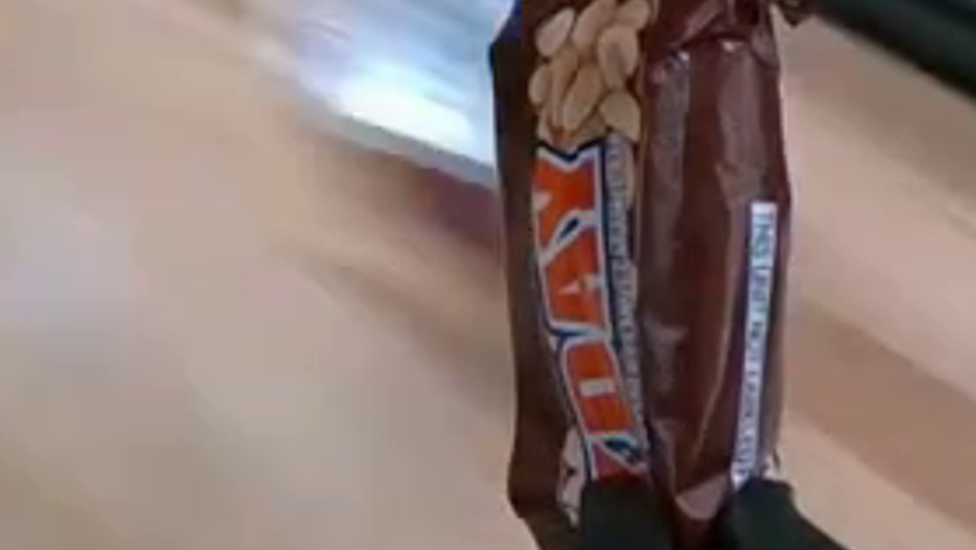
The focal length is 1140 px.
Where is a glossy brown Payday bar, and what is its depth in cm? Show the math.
Position in the image: (634, 50)
Edge pixels: (504, 214), (786, 229)
Size in the image = √((786 - 504)² + (229 - 214)²) = 282 px
Actual size ≈ 2.8 cm
Distance = focal length · actual size / size in the image = 1140 · 2.8 / 282 = 11.3 cm
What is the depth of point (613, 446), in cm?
10.5
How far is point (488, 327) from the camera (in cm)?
30.1
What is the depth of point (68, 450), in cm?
31.3
